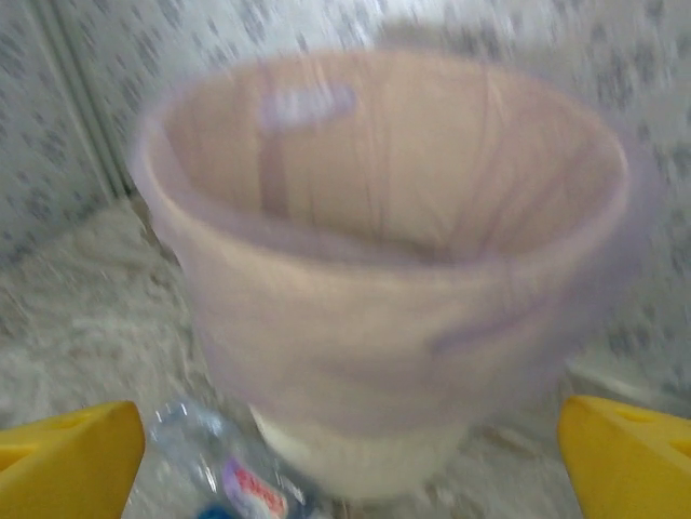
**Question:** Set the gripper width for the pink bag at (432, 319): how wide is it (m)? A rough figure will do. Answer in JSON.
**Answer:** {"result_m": 0.21}

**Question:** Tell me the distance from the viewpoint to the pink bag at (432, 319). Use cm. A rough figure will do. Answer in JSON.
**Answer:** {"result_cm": 15}

